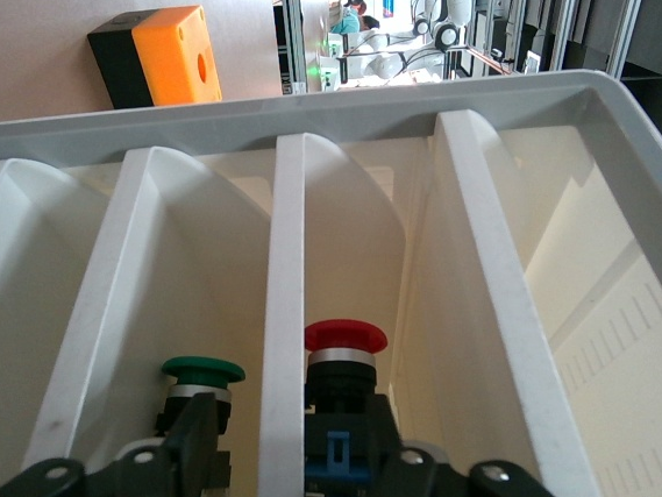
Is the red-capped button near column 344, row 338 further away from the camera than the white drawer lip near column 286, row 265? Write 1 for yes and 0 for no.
1
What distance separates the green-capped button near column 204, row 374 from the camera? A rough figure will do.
21 cm.
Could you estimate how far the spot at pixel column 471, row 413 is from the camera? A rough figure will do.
That's 16 cm.
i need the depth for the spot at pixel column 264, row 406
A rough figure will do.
About 13 cm from the camera.
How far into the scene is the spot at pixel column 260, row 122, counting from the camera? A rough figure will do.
It's 20 cm away.
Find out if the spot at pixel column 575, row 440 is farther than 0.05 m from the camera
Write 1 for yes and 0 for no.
1
